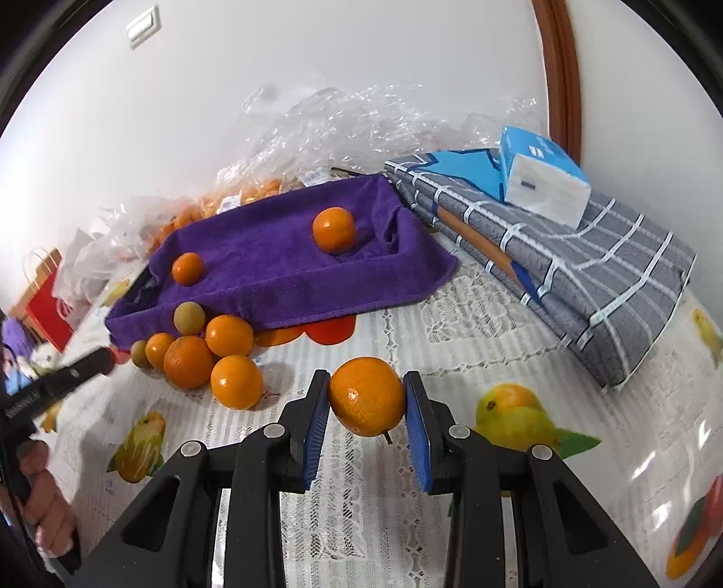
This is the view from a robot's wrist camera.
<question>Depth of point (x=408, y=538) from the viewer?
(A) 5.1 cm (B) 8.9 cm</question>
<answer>B</answer>
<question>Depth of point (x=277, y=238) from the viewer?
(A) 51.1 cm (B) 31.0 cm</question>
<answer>B</answer>
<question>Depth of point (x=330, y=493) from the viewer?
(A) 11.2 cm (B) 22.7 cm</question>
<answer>A</answer>
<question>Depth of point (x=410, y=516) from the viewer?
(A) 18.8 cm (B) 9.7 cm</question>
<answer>B</answer>
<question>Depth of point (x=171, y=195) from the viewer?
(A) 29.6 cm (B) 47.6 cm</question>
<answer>B</answer>
